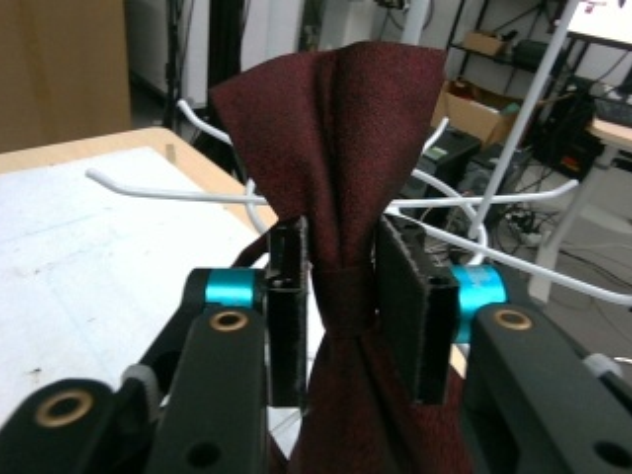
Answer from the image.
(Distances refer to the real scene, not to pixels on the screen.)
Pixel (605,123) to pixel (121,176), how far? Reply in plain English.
Somewhere around 116.1 cm.
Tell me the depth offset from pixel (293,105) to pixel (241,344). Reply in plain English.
Roughly -4.3 cm.
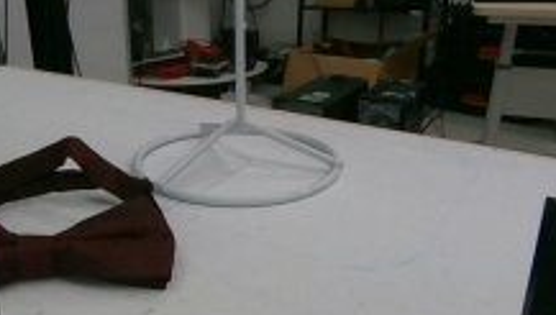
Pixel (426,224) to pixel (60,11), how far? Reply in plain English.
Somewhere around 141.8 cm.
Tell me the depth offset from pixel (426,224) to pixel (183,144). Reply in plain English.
Roughly 10.9 cm.
